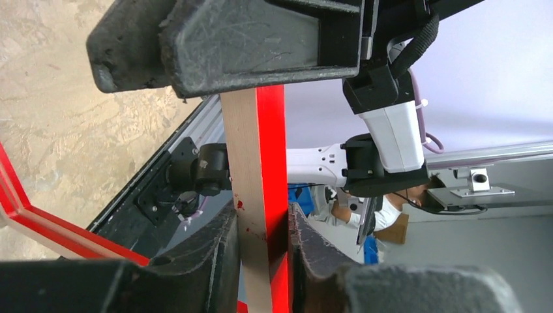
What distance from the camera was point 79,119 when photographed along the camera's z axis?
39.0cm

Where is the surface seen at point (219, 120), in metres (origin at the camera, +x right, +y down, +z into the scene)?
(-0.165, -0.102, 0.751)

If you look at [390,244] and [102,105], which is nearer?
[102,105]

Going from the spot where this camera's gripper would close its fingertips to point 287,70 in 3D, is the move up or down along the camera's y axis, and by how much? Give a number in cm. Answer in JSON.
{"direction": "up", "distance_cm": 4.9}

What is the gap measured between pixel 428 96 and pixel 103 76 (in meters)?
0.714

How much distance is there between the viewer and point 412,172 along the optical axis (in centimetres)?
39.5

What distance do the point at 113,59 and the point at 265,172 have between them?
0.060 m

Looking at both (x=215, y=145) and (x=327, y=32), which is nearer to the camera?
(x=327, y=32)

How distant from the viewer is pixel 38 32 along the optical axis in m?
0.353

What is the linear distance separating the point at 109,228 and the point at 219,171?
0.602 feet

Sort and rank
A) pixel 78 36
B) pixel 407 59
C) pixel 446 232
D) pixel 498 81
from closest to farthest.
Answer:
pixel 407 59 → pixel 78 36 → pixel 498 81 → pixel 446 232

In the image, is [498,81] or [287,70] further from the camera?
[498,81]

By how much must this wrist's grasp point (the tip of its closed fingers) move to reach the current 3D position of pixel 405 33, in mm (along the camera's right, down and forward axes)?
(102, -118, 60)

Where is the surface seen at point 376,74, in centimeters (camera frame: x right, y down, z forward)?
(7.4, -6.6, 21.7)

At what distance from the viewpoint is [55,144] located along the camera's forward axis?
14.05 inches

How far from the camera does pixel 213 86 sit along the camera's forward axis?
6.2cm

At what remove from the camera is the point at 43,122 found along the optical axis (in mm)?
347

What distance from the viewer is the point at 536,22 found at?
1.742 ft

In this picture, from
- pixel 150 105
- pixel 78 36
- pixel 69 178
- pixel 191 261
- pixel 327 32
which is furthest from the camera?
pixel 150 105

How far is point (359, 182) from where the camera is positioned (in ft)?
1.437

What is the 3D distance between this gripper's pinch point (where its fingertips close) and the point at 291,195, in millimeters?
795

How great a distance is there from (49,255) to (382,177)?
452 mm

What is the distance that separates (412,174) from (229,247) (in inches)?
14.63

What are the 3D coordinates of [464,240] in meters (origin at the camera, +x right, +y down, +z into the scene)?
(1.607, 0.717, 2.426)

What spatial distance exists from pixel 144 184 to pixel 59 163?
0.139 m

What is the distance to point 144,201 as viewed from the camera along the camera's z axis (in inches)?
18.67

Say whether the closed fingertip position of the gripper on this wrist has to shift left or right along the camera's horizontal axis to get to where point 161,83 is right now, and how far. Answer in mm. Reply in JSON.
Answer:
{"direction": "left", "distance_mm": 25}
